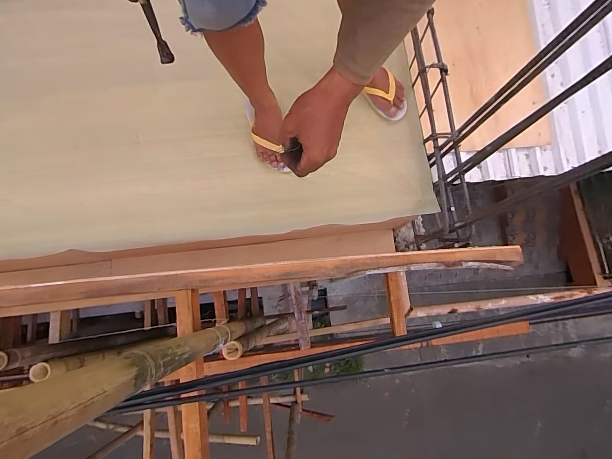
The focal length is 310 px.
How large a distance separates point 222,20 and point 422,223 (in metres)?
0.97

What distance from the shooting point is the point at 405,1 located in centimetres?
28.5

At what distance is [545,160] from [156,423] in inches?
126.52

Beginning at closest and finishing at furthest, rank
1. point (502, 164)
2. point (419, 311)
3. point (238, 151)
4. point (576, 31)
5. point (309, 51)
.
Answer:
point (576, 31), point (309, 51), point (238, 151), point (419, 311), point (502, 164)

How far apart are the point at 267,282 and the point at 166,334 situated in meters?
1.30

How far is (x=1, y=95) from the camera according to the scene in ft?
4.27

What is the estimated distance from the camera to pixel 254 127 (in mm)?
886

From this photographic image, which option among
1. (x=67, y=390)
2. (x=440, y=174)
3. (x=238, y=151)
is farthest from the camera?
(x=238, y=151)

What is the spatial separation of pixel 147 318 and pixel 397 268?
5.983ft

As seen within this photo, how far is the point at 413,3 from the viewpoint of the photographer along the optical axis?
11.25 inches

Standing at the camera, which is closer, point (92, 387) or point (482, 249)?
point (92, 387)

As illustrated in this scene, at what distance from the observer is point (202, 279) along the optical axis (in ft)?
2.56

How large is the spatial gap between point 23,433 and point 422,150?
0.95m

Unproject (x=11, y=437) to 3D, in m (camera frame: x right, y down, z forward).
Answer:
(-0.193, 0.136, 0.206)

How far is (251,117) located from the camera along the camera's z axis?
0.92m

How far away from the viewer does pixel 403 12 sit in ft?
0.96

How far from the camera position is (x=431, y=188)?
884 millimetres

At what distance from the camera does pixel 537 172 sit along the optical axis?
7.158 ft

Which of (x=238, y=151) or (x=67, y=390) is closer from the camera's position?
(x=67, y=390)

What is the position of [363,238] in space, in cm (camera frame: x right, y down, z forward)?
(22.2, 3.4, 121.2)

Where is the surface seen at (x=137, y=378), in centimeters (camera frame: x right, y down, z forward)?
(-20.3, 17.9, 37.7)

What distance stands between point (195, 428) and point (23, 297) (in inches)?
20.65

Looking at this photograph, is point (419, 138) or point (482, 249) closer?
point (482, 249)
